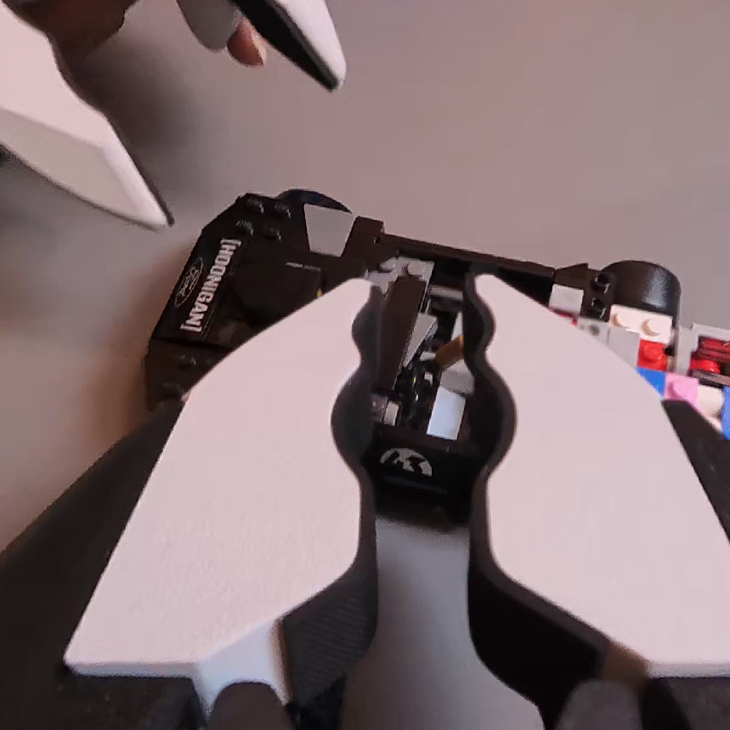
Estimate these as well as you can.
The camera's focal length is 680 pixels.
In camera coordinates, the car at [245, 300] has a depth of 0.170 meters.
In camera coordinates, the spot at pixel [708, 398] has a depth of 0.164 meters.
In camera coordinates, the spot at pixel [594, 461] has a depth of 0.083 meters.
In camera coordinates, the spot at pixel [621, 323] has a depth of 0.171 meters.
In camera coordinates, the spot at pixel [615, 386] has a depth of 0.095 meters.
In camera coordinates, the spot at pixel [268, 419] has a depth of 0.094 meters.
